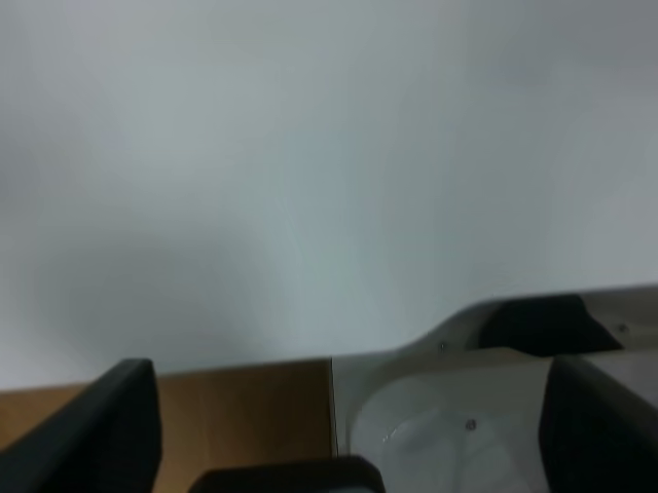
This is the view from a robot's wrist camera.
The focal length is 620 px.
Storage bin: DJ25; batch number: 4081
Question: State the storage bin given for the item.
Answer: DJ25

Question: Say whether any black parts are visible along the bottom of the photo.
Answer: Yes, there are.

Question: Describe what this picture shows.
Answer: A blurry, plain whitish surface fills most of the view, with a brown area, a pale panel with small screw-like dots, and dark gripper parts along the bottom.

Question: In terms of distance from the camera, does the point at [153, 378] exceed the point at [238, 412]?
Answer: nope

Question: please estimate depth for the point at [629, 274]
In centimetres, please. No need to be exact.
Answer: Depth: 37 cm.

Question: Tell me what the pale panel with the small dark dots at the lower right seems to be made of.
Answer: Probably plastic or painted metal.

